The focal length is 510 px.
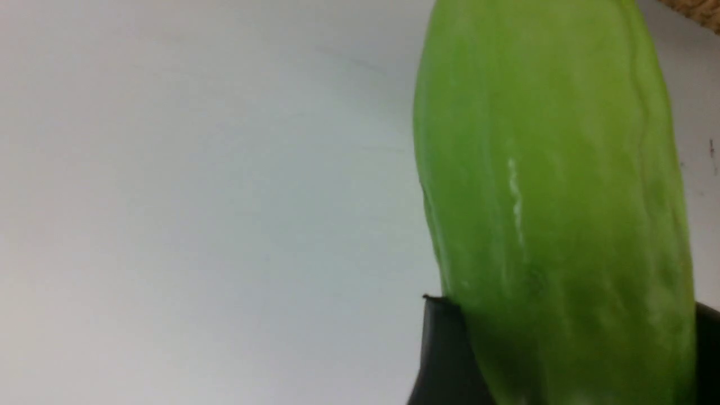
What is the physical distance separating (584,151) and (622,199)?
1.0 cm

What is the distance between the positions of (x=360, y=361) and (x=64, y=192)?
5.23 inches

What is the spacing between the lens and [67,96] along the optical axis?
0.192m

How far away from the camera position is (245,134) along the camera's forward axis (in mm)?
196

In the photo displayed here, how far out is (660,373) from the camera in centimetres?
8.8

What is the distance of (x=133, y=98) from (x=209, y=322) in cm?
9.1

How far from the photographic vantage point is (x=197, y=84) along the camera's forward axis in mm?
193

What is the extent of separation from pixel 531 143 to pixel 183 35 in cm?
15.3

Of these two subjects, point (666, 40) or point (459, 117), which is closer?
point (459, 117)

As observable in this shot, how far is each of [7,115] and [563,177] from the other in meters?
0.201

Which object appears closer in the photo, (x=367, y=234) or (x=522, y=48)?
(x=522, y=48)

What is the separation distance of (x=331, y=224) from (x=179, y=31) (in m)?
0.093

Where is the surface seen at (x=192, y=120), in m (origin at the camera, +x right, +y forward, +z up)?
(-0.066, 0.195, 0.034)

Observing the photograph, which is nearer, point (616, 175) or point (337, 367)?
point (616, 175)

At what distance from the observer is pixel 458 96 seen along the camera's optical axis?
0.300 ft

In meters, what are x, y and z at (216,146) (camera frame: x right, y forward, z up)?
(-0.057, 0.196, 0.024)

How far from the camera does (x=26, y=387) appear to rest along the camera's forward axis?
0.203 m

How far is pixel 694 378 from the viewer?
0.097 m

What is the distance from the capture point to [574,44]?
3.25 inches

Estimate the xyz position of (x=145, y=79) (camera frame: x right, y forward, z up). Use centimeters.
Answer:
(-8.2, 19.2, 4.9)

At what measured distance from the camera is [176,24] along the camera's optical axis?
191mm
